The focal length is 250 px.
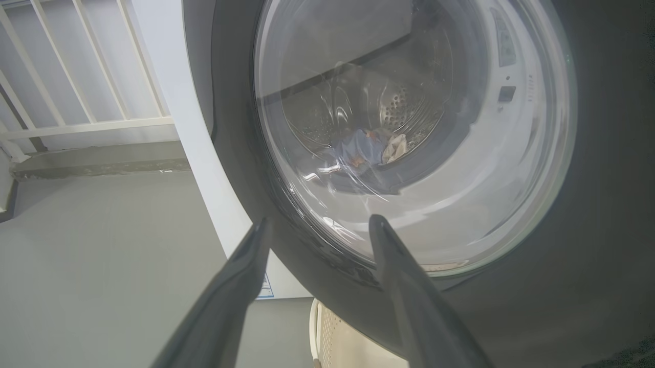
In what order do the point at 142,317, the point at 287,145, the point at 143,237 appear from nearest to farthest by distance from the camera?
the point at 287,145
the point at 142,317
the point at 143,237

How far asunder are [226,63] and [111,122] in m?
1.092

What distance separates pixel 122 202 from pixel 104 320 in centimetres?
57.9

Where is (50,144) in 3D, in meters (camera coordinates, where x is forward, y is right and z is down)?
(1.107, -1.267, -0.145)

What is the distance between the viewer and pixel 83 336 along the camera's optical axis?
0.539 meters

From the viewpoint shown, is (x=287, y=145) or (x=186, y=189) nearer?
(x=287, y=145)

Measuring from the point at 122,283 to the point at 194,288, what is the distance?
22.8 cm

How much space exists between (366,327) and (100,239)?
37.88 inches

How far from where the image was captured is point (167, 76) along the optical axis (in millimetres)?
330

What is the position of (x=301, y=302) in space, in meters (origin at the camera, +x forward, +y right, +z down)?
(0.577, -0.052, 0.293)

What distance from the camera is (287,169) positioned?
38.8 centimetres

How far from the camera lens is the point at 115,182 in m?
1.169

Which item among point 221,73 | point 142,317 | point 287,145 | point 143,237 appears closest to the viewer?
point 221,73

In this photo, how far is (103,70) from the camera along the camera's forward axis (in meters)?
0.921

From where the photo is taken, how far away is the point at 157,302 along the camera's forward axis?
604 mm

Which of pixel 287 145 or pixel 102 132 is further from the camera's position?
pixel 102 132

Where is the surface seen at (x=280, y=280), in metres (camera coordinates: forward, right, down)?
(0.537, -0.094, 0.225)

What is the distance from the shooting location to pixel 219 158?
36.0cm

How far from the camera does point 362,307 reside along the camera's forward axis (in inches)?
11.83

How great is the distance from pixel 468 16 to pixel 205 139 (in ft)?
1.284

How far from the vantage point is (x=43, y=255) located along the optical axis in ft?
2.526

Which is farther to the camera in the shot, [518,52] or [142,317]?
[142,317]

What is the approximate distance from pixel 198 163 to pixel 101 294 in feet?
1.859
